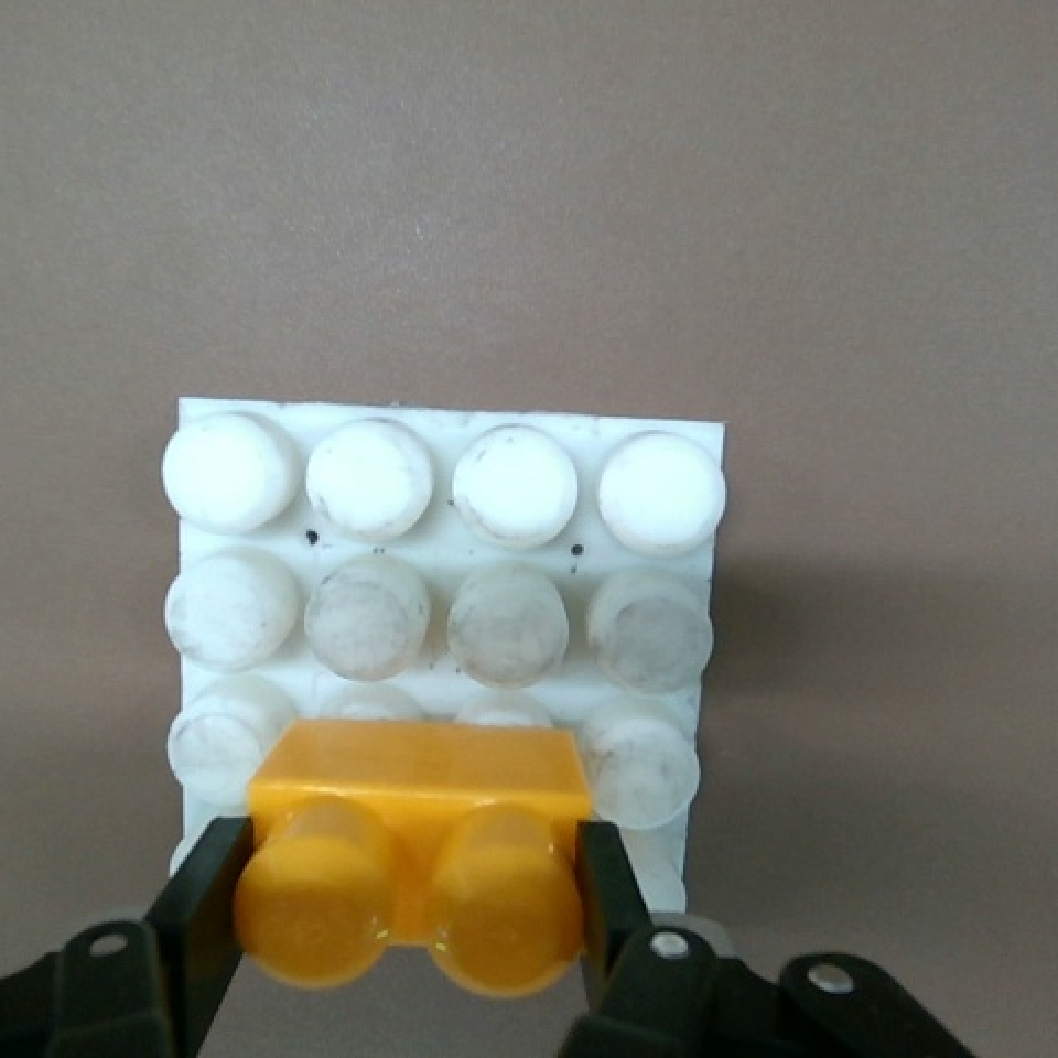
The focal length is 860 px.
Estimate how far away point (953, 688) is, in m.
0.21
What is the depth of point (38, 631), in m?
0.21
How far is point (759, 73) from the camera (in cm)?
18.6
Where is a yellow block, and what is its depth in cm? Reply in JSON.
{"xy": [428, 836], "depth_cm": 15.1}
